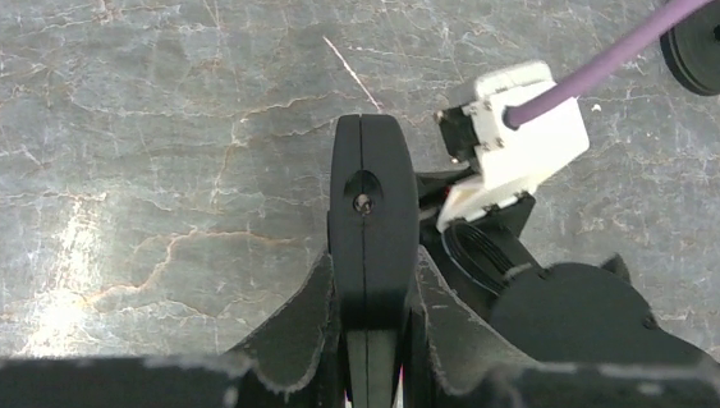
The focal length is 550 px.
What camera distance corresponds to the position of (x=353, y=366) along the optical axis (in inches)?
4.17

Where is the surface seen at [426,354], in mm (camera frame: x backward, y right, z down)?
(-83, 10, 23)

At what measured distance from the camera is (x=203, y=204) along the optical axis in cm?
37.2

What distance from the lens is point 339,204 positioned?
0.300 ft

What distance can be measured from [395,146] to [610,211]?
0.451m

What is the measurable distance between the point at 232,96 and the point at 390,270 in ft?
1.024

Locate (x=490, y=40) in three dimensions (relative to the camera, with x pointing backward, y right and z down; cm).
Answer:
(-45.0, 10.9, -13.7)

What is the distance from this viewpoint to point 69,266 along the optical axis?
346 mm

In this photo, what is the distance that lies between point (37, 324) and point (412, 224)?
0.326 m

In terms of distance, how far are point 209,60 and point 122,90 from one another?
0.192 feet

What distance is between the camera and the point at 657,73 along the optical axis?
510 mm

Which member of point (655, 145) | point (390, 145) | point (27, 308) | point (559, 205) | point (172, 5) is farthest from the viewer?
point (655, 145)

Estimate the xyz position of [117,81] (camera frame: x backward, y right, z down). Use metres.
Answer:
(-0.357, -0.155, -0.079)

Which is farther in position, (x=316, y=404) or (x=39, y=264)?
(x=39, y=264)

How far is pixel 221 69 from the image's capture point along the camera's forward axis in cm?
37.9

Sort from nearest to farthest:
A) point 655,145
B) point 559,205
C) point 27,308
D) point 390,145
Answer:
point 390,145, point 27,308, point 559,205, point 655,145

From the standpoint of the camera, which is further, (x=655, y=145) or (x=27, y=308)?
(x=655, y=145)

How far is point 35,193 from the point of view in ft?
1.118

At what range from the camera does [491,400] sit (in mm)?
40

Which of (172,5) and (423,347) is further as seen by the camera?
(172,5)

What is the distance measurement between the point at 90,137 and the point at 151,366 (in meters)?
0.356

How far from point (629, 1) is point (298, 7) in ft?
1.055

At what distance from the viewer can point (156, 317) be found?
0.361 metres
